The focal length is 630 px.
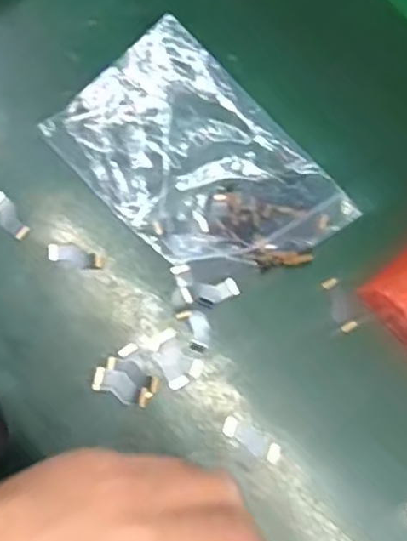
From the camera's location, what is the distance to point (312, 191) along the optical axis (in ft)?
1.070

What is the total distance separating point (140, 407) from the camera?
0.990 feet

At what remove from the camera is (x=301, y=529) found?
291mm

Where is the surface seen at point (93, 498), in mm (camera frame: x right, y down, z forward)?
(-38, 79, 221)

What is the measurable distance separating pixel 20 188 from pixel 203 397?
144 millimetres

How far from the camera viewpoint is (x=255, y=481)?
0.968 ft

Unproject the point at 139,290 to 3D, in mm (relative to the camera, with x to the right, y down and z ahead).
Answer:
(-32, 10, 318)

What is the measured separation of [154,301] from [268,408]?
77 millimetres

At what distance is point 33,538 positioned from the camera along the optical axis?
210mm

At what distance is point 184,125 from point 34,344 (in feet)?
0.454

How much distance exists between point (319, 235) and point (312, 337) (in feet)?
0.171

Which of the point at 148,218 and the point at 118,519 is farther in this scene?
the point at 148,218

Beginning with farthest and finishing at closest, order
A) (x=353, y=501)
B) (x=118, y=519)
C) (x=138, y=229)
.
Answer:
1. (x=138, y=229)
2. (x=353, y=501)
3. (x=118, y=519)

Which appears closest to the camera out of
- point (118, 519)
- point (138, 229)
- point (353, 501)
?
point (118, 519)

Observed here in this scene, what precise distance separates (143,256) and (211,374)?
0.227ft

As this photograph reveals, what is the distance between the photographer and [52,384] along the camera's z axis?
30.3cm

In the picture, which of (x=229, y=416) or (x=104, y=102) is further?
(x=104, y=102)

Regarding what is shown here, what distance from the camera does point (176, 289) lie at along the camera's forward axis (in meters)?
0.318

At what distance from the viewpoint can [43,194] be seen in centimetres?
32.8

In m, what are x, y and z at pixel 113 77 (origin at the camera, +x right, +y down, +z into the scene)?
(-0.049, -0.106, 0.344)

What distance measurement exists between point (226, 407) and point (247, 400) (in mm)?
11

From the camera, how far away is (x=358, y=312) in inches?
12.45

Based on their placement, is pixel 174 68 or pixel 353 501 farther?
pixel 174 68
